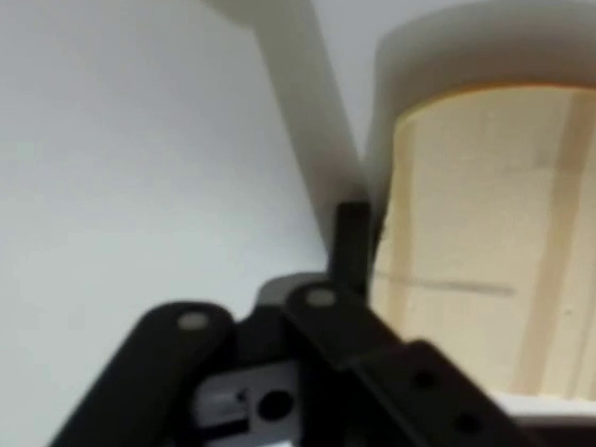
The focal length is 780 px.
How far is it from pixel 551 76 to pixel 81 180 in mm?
97

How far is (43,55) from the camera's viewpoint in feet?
0.51

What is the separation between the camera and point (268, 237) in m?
0.17

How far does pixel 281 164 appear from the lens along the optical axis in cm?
16.0

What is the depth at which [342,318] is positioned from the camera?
0.12m

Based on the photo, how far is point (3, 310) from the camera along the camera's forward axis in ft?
0.58

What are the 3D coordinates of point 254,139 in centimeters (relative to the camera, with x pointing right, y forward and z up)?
(-0.8, 15.8, 1.7)

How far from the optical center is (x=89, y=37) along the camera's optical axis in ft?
0.50

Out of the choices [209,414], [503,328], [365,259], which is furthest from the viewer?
[503,328]

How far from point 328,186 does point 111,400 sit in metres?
0.07

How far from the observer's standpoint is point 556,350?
6.43 inches

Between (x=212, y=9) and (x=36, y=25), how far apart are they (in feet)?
0.11

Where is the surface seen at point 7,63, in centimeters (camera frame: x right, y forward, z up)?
(-5.6, 15.6, 3.1)

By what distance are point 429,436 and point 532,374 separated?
88mm

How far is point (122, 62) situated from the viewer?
154 mm

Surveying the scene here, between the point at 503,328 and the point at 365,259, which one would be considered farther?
the point at 503,328

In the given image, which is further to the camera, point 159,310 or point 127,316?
point 127,316

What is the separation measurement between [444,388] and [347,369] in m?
0.01

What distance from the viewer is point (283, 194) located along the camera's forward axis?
0.16 meters

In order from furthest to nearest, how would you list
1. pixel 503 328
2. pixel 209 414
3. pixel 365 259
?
1. pixel 503 328
2. pixel 365 259
3. pixel 209 414

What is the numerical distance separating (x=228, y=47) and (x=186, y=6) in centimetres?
1.1

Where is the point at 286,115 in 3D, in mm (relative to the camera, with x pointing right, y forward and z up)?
(-2, 156, 22)

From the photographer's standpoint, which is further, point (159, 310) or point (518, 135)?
point (518, 135)
